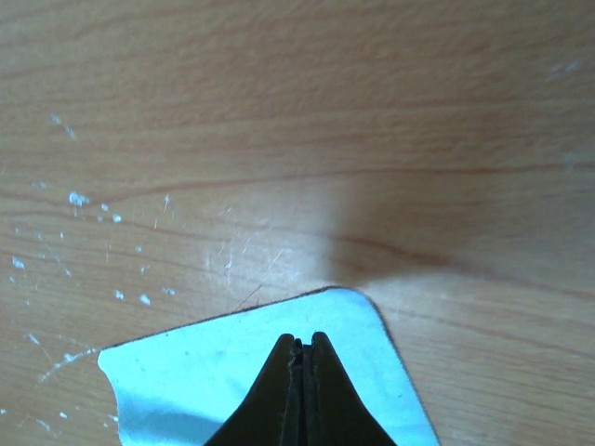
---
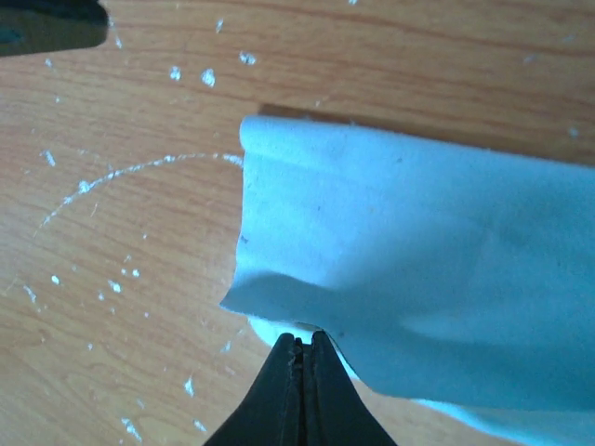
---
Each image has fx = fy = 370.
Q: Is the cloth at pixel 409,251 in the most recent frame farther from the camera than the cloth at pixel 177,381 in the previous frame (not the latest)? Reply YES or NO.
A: NO.
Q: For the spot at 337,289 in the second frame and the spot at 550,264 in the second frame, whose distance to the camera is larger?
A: The spot at 337,289 in the second frame.
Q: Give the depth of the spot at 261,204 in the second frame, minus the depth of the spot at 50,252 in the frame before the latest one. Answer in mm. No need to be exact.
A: -43 mm.
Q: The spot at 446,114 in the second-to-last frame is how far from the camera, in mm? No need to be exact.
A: Approximately 81 mm.
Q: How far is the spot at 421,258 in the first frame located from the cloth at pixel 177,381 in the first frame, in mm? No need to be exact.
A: Approximately 117 mm.
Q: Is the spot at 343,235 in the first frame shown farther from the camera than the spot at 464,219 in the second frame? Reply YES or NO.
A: YES.
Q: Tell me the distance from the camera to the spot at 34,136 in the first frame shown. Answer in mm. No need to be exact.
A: Approximately 121 mm.
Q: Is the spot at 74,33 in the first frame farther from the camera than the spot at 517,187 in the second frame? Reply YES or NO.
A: YES.
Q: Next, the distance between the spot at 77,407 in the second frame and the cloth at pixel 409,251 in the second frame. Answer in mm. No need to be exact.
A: Approximately 188 mm.
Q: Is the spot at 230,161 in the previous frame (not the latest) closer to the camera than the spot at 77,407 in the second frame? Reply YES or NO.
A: YES.
